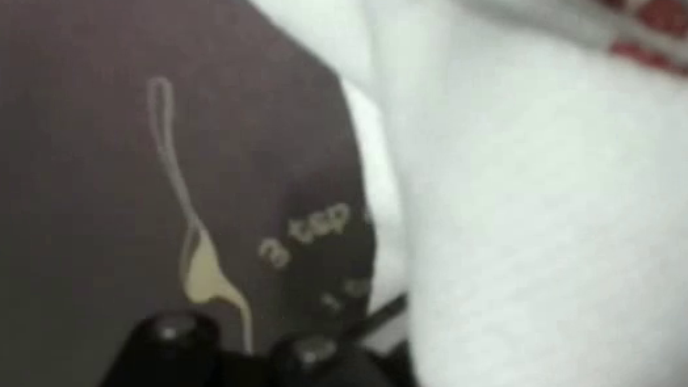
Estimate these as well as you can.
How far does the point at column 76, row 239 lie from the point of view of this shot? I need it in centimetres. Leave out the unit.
18

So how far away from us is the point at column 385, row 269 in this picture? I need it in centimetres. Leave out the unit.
16

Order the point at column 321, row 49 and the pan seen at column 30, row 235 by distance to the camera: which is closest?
point at column 321, row 49

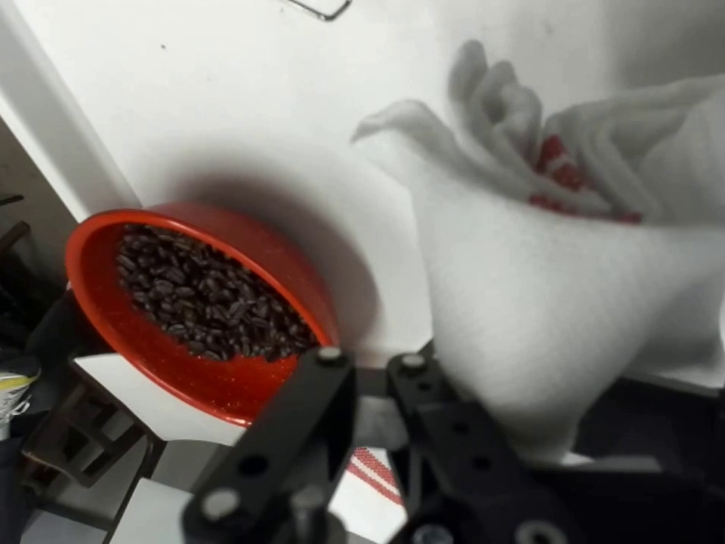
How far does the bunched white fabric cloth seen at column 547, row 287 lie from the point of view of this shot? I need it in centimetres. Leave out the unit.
11

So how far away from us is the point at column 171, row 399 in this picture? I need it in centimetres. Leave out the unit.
132

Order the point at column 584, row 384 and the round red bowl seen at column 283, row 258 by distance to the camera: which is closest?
point at column 584, row 384

